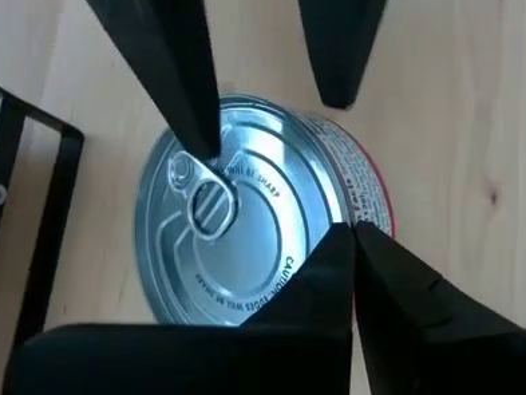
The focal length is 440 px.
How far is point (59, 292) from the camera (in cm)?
17.8
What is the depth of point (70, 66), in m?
0.206
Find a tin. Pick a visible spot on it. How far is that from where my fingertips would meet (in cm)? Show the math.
Where the fingertips would meet: pixel (346, 248), depth ≈ 11.0 cm
Tin: pixel (238, 210), depth ≈ 12.3 cm
Forward = object depth - fingertip depth = 12.3 - 11.0 = 1.3 cm
Right of the fingertips ≈ -2.9 cm
Down from the fingertips ≈ -0.8 cm
Straight-line distance = sqrt(forward^2 + right^2 + down^2) = sqrt(1.3^2 + (-2.9)^2 + (-0.8)^2) = 3.3 cm
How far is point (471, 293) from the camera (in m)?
0.161
